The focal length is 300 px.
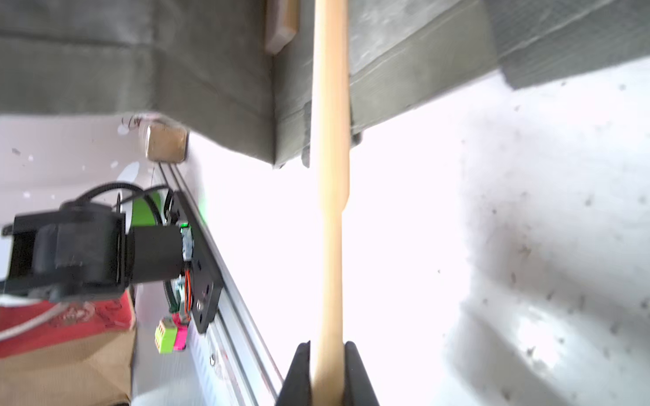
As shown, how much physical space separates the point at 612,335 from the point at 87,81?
20.1 centimetres

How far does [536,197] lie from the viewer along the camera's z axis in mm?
96

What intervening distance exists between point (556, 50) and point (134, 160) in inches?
26.32

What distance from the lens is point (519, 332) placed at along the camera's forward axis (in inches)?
3.94

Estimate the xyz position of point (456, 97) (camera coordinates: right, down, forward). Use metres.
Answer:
(0.052, -0.040, 0.116)

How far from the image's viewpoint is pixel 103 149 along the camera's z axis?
1.794 ft

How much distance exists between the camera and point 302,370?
0.082m

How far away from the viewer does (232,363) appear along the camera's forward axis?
0.914ft

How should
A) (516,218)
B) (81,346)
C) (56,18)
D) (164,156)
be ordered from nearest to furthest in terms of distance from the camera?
(516,218) < (56,18) < (164,156) < (81,346)

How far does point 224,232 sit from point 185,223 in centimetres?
10.0

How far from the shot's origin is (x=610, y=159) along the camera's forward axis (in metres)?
0.082

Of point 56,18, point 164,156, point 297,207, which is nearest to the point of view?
point 56,18

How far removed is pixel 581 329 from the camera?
0.088m

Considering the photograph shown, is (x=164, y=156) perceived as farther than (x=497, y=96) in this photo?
Yes

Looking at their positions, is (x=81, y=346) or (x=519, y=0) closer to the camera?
(x=519, y=0)

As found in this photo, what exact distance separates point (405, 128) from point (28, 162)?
25.47 inches

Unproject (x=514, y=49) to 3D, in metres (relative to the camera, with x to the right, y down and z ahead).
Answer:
(0.063, -0.048, 0.096)

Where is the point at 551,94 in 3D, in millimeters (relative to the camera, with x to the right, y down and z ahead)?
(72, -32, 92)

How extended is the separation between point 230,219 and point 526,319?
0.822ft

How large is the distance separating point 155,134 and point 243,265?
0.247 meters

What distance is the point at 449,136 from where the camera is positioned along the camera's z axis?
4.69 inches

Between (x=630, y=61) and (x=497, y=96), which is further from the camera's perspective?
(x=497, y=96)

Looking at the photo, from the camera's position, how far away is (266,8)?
205 mm
